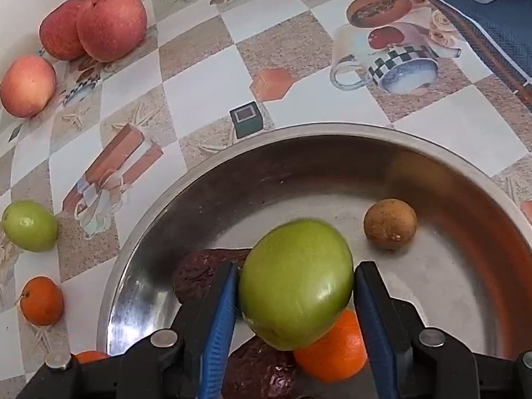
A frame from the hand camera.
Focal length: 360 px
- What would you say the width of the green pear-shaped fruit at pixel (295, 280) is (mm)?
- 36 mm
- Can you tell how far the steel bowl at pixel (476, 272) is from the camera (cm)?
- 16.0 cm
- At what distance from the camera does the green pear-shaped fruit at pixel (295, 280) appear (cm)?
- 10.7 cm
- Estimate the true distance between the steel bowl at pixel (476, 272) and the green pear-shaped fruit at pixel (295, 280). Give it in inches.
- 4.3 in
